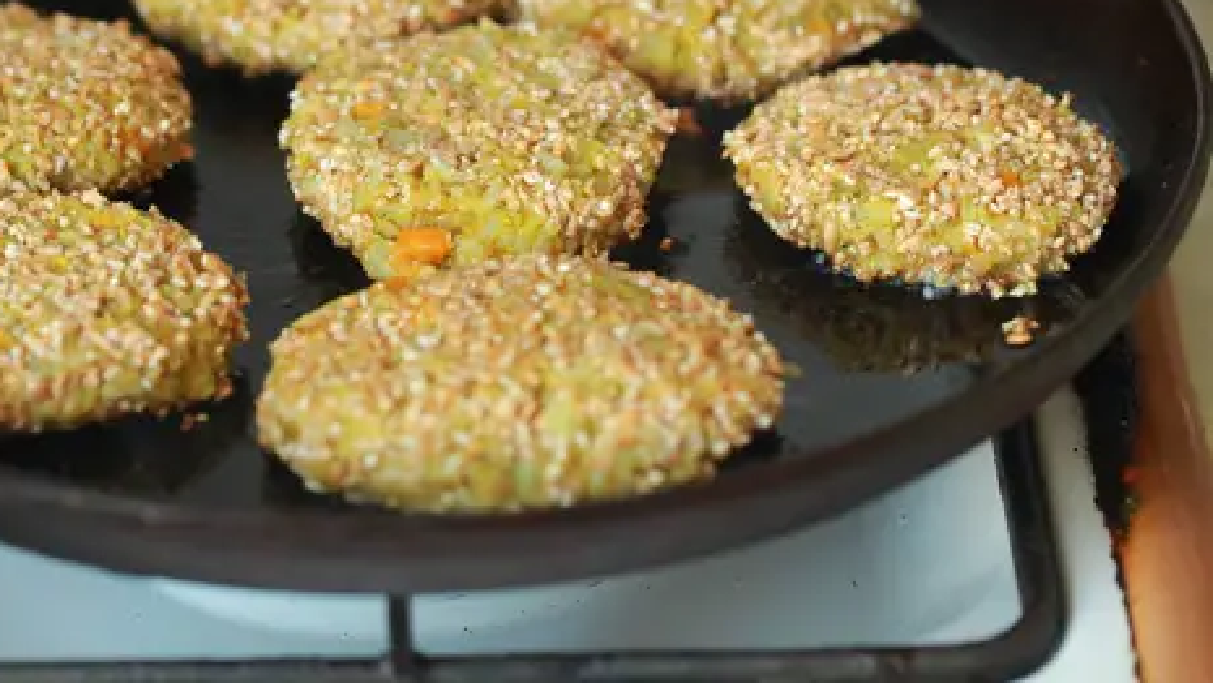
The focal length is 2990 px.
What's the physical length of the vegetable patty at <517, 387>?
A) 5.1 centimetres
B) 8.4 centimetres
B
